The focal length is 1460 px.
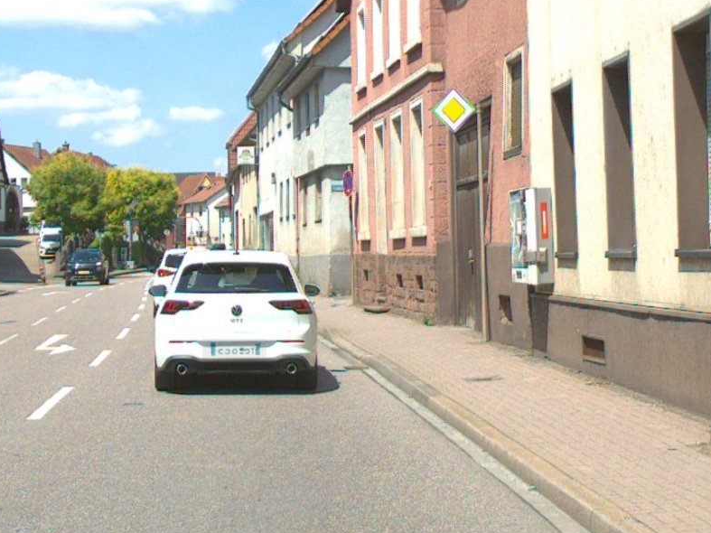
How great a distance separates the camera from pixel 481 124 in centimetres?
1967

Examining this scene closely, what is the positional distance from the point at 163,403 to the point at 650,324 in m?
4.98

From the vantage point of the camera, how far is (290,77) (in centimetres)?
4820

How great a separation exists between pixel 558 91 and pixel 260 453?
6.25m

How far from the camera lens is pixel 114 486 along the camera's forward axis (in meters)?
9.36

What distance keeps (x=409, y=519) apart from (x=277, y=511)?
780 millimetres

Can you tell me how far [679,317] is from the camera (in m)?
11.6

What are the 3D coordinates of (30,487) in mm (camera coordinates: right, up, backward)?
(-2108, -1363, -9476)

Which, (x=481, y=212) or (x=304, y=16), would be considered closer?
(x=481, y=212)

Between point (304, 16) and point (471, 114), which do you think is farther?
point (304, 16)

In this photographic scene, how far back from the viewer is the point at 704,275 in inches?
433

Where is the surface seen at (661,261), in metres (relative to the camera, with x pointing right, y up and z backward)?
(2.54, 0.04, -12.09)

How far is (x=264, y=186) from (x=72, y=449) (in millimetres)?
47855

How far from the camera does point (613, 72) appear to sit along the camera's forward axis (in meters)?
13.6

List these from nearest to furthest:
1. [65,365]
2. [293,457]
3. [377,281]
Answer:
[293,457] < [65,365] < [377,281]

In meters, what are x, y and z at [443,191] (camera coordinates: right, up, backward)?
(1.46, 1.18, -24.35)

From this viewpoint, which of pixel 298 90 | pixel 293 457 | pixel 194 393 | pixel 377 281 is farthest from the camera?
pixel 298 90

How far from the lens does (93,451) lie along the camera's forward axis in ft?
36.3

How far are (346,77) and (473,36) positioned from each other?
16.6 m

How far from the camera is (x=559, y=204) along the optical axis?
15833 mm

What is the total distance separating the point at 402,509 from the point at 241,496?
1.07 metres

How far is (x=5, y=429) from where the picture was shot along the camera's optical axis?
12.4 metres

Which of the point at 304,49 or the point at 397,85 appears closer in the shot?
the point at 397,85
